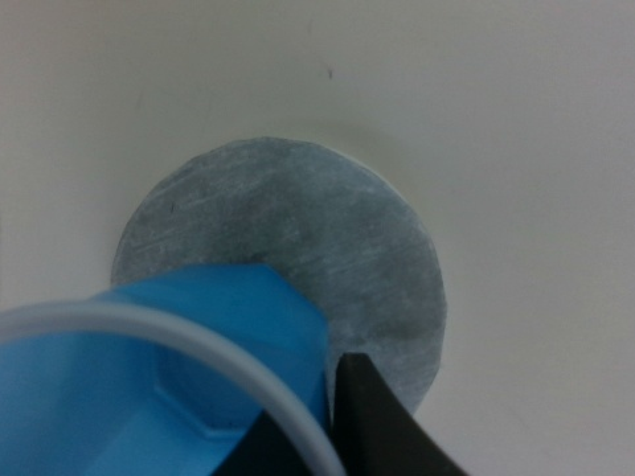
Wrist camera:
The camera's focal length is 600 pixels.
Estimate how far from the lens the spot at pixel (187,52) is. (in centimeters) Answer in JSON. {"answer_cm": 15.2}
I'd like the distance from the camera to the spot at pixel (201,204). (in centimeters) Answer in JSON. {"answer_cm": 14.8}
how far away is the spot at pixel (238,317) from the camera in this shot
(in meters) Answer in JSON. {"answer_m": 0.146}
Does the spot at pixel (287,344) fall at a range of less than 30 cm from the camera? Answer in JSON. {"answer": true}
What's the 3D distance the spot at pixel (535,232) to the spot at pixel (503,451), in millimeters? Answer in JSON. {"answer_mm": 55}
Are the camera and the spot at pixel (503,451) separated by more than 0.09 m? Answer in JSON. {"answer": true}
